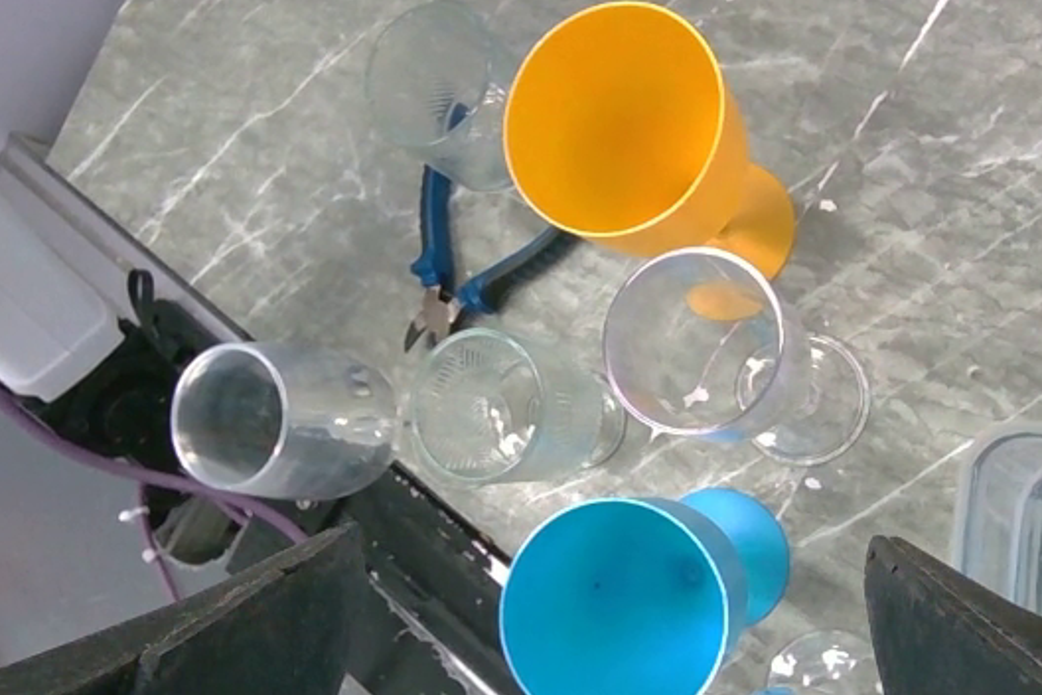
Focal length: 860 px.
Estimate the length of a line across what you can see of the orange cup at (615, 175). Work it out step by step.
Actual size ≈ 7.9 cm
Endpoints: (540, 215), (738, 110)
Size in pixels = √((738 − 540)² + (215 − 110)²) = 224 px
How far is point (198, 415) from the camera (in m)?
0.349
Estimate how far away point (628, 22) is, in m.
0.307
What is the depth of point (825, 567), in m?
0.436
